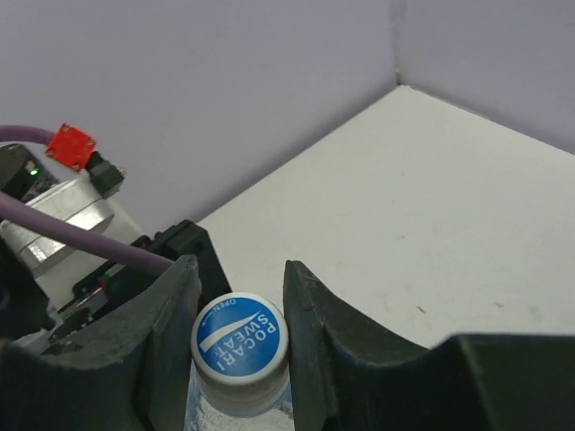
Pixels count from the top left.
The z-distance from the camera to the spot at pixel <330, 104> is 85 centimeters.
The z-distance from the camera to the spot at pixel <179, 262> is 14 centimeters.
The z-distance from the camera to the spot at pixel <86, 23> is 54 centimeters.
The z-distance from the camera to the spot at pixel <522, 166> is 70 centimeters.
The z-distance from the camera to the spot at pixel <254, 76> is 73 centimeters.
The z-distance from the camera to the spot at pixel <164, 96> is 65 centimeters.
